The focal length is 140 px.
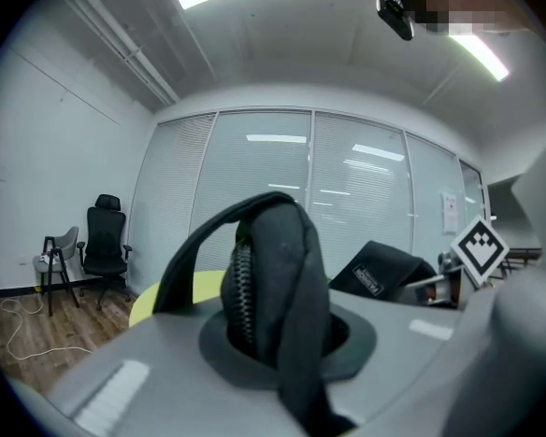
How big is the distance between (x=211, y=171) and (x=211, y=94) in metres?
1.242

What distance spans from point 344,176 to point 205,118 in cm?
176.3

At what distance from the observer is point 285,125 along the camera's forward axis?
1.299 metres

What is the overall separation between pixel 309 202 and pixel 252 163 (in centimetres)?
64.9

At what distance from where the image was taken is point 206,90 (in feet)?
4.887

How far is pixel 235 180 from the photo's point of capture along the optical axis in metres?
1.290

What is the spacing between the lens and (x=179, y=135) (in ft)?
4.760

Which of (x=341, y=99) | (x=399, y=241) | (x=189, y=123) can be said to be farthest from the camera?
(x=189, y=123)

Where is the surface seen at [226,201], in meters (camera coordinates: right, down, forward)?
(-0.433, -0.160, 1.278)

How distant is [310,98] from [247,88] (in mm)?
835

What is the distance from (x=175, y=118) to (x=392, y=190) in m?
2.801

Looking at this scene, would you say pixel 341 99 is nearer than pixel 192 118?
Yes

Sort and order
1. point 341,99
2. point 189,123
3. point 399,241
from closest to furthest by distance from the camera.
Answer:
point 399,241 < point 341,99 < point 189,123

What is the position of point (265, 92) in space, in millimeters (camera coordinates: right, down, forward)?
(-96, -1529, 1361)

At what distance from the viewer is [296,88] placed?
1324 millimetres

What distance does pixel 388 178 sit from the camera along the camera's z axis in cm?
112.3

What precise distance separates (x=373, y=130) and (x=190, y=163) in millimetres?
2068

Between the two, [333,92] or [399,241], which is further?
[333,92]

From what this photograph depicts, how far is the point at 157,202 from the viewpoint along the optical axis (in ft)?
4.521

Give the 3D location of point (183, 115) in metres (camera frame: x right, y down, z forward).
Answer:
(-1.225, -1.390, 1.466)

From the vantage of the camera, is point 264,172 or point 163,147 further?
point 163,147

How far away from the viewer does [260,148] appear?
1.298 meters

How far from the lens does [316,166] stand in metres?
1.214
